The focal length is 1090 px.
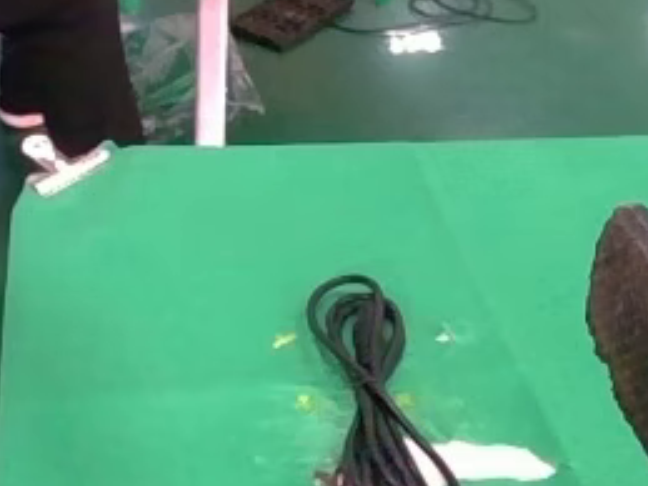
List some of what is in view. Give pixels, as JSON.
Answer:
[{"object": "power cord", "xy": [379, 407]}]

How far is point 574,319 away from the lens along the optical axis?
790 millimetres

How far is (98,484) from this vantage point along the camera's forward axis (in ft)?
2.079

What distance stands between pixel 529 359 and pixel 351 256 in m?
0.150

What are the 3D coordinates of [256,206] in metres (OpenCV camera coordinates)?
(-0.056, -0.029, 0.866)

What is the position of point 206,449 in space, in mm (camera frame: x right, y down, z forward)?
(-73, 124, 664)

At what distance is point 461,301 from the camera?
79.7 cm

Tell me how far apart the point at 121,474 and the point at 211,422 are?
0.223 feet

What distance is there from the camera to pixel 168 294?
77.5cm

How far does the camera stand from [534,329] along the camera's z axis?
777 millimetres

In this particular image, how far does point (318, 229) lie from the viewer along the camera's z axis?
2.798 ft

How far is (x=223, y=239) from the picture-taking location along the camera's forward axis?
83.1cm

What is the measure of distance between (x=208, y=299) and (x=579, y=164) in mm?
360

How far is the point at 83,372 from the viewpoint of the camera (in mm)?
703
